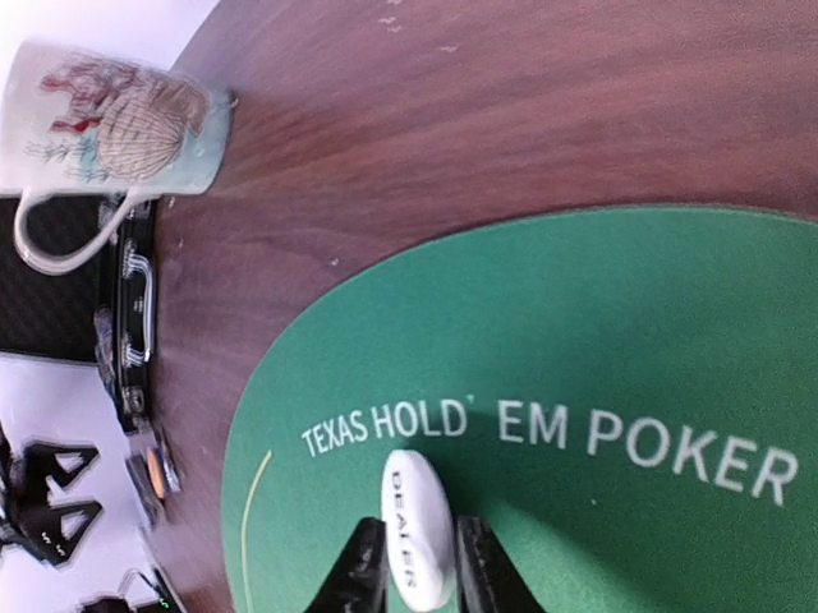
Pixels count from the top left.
Along the gripper's pointing direction, the white DEALER disc lies ahead of the fingertips by 0.4 in.
